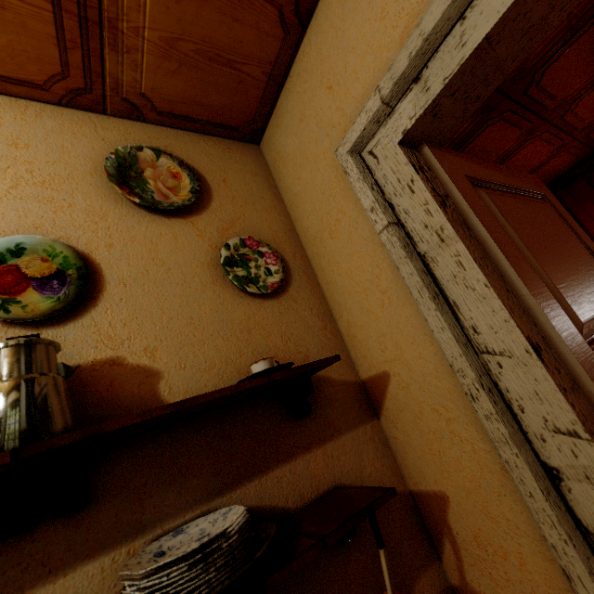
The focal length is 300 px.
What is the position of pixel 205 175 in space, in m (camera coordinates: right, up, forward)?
(-0.45, 0.60, 1.47)

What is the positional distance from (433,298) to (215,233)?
3.05ft

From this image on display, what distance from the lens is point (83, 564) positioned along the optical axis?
2.25 ft

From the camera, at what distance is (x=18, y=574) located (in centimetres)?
64

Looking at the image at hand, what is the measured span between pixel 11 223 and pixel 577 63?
3494 millimetres

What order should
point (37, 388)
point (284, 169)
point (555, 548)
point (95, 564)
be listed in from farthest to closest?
point (284, 169) → point (555, 548) → point (95, 564) → point (37, 388)

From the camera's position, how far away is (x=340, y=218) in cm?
130

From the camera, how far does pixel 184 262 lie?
1.18 meters

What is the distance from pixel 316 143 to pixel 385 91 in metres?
0.43

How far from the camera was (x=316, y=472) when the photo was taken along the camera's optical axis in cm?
103

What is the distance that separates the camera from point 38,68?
1.14 meters

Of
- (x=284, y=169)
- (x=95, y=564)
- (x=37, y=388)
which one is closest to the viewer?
(x=37, y=388)

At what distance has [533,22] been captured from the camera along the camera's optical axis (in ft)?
2.61

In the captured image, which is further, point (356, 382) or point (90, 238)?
point (356, 382)

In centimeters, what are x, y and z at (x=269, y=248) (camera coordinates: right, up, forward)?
(-13, 23, 139)

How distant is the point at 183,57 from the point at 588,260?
1984 millimetres

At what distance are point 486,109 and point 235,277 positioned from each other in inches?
93.6

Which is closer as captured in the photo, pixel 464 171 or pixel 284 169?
pixel 464 171

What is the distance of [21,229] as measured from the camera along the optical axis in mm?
969

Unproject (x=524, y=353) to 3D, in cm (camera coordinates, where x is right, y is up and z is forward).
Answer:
(60, -15, 78)

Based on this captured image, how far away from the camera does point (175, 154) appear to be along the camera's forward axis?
1378mm

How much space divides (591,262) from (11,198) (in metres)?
2.31

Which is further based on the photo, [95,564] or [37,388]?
[95,564]
